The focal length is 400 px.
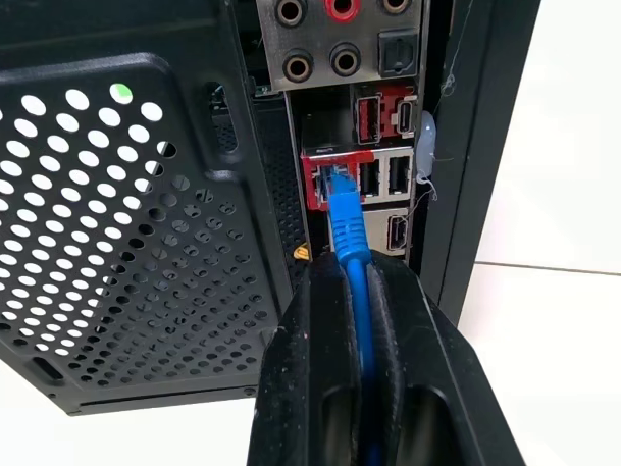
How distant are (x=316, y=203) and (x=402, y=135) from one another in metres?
0.032

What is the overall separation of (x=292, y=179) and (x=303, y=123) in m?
0.016

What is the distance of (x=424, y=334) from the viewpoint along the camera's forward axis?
0.064 m

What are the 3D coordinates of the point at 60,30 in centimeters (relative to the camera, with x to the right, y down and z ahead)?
(-5.3, -4.3, 8.4)

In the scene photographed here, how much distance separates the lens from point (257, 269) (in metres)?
0.141

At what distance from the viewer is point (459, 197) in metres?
0.123

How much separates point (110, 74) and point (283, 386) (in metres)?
0.079

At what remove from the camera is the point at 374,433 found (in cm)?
6.3

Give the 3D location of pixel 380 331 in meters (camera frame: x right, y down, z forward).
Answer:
(0.012, 0.016, 0.067)

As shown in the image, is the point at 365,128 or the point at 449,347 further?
the point at 365,128

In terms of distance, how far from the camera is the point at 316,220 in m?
0.130

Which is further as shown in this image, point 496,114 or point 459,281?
point 459,281

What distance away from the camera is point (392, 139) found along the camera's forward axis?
115mm

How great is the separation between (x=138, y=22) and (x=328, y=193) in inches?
2.38

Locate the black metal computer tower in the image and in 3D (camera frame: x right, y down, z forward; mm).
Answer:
(110,189), at (-56, -12, 112)

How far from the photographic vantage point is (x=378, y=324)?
6.8cm

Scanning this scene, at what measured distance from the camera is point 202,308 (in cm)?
15.2

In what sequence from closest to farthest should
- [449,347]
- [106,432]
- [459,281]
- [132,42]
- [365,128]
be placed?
[449,347] < [132,42] < [365,128] < [459,281] < [106,432]

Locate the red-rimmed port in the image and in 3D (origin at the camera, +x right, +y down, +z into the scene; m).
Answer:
[325,177], at (0.004, -0.016, 0.116)
